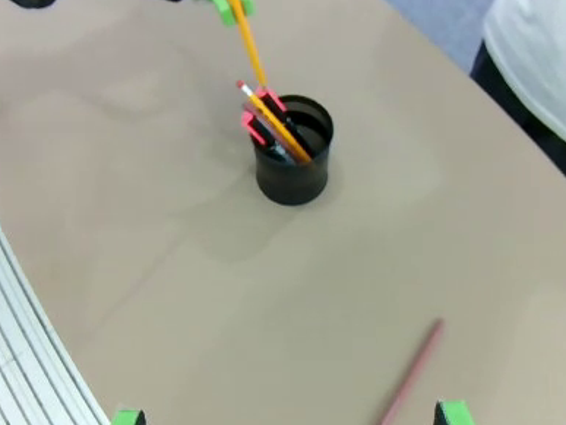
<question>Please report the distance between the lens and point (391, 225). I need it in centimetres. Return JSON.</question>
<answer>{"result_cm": 58.6}</answer>
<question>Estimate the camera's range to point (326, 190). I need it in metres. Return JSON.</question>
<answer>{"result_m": 0.604}</answer>
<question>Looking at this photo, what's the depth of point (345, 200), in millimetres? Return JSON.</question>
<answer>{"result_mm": 599}</answer>
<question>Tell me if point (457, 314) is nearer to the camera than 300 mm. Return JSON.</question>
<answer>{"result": false}</answer>
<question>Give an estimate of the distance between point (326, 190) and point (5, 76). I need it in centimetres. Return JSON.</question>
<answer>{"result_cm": 49.5}</answer>
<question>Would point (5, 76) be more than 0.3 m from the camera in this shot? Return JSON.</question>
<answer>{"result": true}</answer>
